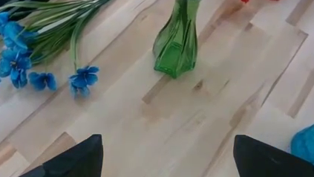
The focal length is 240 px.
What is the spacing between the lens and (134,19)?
1.277 ft

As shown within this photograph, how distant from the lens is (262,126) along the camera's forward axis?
0.32m

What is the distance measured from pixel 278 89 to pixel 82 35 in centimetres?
30.0

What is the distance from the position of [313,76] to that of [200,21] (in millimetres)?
188

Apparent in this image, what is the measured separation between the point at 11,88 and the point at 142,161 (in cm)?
20.2

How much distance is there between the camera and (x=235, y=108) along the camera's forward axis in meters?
0.33

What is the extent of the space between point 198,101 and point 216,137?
5.4 centimetres

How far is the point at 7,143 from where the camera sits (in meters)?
0.28

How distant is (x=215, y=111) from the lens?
325 millimetres

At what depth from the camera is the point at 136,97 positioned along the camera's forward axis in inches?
12.80

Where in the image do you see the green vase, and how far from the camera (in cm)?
(179,27), 28.9 cm

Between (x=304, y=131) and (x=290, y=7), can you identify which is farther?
(x=290, y=7)

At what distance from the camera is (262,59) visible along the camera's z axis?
14.63 inches

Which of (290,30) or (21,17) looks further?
(290,30)

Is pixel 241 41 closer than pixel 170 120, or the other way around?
pixel 170 120

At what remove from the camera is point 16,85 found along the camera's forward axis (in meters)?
0.30

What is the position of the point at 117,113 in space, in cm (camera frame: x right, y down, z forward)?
(-5.2, 3.4, 31.2)

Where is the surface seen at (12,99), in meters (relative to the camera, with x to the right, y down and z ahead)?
(-0.192, 0.014, 0.309)
